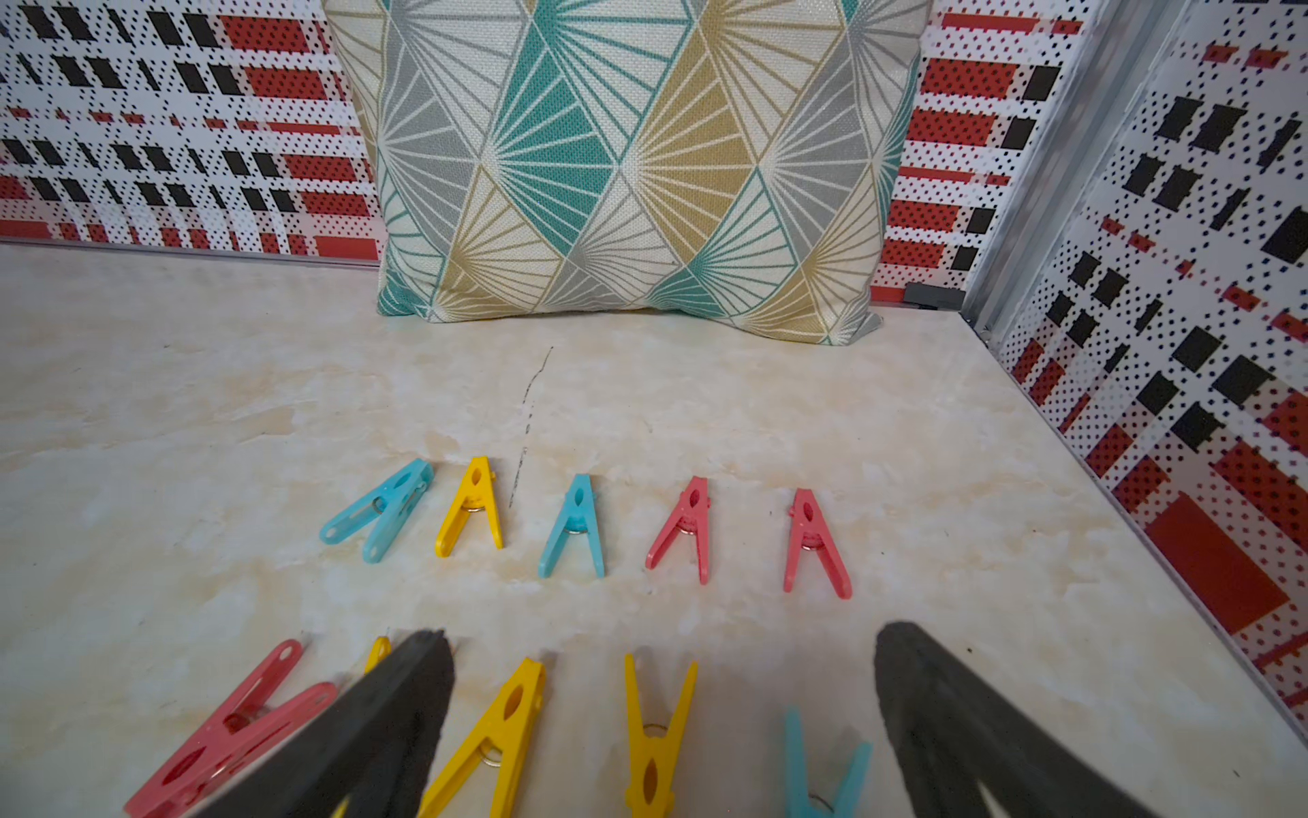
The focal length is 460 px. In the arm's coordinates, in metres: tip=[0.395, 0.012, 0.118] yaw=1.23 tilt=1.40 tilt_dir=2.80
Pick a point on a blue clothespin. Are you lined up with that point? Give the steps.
Blue clothespin: pixel (392, 501)
Where the gripper would land if it went straight down: below the image
Error right in the image ≈ -0.137 m
Error up in the image ≈ 0.116 m
Image right, in the arm's axes = (cos(yaw), sin(yaw)) = (cos(1.23), sin(1.23)) = (0.334, 0.942)
Image up, in the arm's axes = (-sin(yaw), cos(yaw)) = (-0.942, 0.334)
Move = error right × image right + error up × image up = -0.137 × (0.334, 0.942) + 0.116 × (-0.942, 0.334) = (-0.155, -0.090) m
New position = tip + move = (0.395, 0.012) + (-0.155, -0.090) = (0.240, -0.078) m
Length of the move = √((-0.155)² + (-0.090)²) = 0.179 m
Lined up (within 0.02 m)? 0.179 ≥ 0.02, so no
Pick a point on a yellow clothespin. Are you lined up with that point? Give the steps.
Yellow clothespin: pixel (501, 731)
Where the gripper would land if it went straight down: below the image
Error right in the image ≈ -0.054 m
Error up in the image ≈ 0.020 m
Image right, in the arm's axes = (cos(yaw), sin(yaw)) = (cos(1.23), sin(1.23)) = (0.334, 0.942)
Image up, in the arm's axes = (-sin(yaw), cos(yaw)) = (-0.942, 0.334)
Move = error right × image right + error up × image up = -0.054 × (0.334, 0.942) + 0.020 × (-0.942, 0.334) = (-0.037, -0.044) m
New position = tip + move = (0.395, 0.012) + (-0.037, -0.044) = (0.358, -0.032) m
Length of the move = √((-0.037)² + (-0.044)²) = 0.057 m
Lined up (within 0.02 m)? 0.057 ≥ 0.02, so no
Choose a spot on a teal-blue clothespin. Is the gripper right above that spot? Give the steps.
Teal-blue clothespin: pixel (574, 521)
Where the gripper would land if it went straight down: below the image
Error right in the image ≈ -0.041 m
Error up in the image ≈ 0.111 m
Image right, in the arm's axes = (cos(yaw), sin(yaw)) = (cos(1.23), sin(1.23)) = (0.334, 0.942)
Image up, in the arm's axes = (-sin(yaw), cos(yaw)) = (-0.942, 0.334)
Move = error right × image right + error up × image up = -0.041 × (0.334, 0.942) + 0.111 × (-0.942, 0.334) = (-0.118, -0.002) m
New position = tip + move = (0.395, 0.012) + (-0.118, -0.002) = (0.277, 0.010) m
Length of the move = √((-0.118)² + (-0.002)²) = 0.118 m
Lined up (within 0.02 m)? 0.118 ≥ 0.02, so no
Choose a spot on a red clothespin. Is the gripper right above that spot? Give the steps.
Red clothespin: pixel (238, 734)
Where the gripper would land if it went straight down: below the image
Error right in the image ≈ -0.148 m
Error up in the image ≈ 0.017 m
Image right, in the arm's axes = (cos(yaw), sin(yaw)) = (cos(1.23), sin(1.23)) = (0.334, 0.942)
Image up, in the arm's axes = (-sin(yaw), cos(yaw)) = (-0.942, 0.334)
Move = error right × image right + error up × image up = -0.148 × (0.334, 0.942) + 0.017 × (-0.942, 0.334) = (-0.065, -0.134) m
New position = tip + move = (0.395, 0.012) + (-0.065, -0.134) = (0.330, -0.122) m
Length of the move = √((-0.065)² + (-0.134)²) = 0.149 m
Lined up (within 0.02 m)? 0.149 ≥ 0.02, so no
